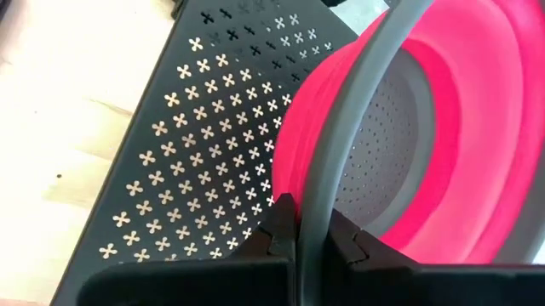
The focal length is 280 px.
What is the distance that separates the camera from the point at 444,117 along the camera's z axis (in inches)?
7.32

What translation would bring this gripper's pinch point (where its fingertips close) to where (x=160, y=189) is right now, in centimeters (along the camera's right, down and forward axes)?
(-6.8, -0.2, 3.1)

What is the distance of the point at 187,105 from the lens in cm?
14.3

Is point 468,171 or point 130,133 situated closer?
point 130,133

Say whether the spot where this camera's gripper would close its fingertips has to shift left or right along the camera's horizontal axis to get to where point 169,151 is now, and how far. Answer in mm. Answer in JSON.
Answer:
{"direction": "left", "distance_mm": 64}

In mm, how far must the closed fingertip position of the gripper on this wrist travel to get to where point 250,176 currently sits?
63

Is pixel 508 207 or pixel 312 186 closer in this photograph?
pixel 312 186

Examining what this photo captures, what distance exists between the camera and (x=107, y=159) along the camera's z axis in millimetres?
245

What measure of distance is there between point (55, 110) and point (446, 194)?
30.8 cm

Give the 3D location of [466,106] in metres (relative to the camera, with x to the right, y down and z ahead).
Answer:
(0.125, -0.032, 0.178)

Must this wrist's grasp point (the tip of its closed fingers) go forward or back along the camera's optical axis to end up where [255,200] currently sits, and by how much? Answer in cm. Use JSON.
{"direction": "forward", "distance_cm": 6.2}

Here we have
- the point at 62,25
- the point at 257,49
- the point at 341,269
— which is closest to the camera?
the point at 341,269

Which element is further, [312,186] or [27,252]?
[27,252]

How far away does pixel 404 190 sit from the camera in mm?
194

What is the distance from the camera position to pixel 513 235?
6.91 inches

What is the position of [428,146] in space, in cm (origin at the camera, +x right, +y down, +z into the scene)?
(10.8, -0.6, 19.1)

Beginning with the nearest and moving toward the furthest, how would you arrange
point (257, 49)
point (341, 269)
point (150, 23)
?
point (341, 269) < point (257, 49) < point (150, 23)

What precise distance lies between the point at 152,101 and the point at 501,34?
0.607 feet

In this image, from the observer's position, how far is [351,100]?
7.2 centimetres

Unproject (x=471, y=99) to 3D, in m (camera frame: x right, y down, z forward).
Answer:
(0.126, -0.037, 0.175)

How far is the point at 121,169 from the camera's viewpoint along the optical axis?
0.426 ft

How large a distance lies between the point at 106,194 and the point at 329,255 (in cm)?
10.9

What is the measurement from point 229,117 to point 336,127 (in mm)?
94

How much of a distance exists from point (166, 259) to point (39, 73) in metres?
0.190

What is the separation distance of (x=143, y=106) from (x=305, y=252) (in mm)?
104

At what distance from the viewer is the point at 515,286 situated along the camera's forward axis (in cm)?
3.5

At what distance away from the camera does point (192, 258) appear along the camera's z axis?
152 millimetres
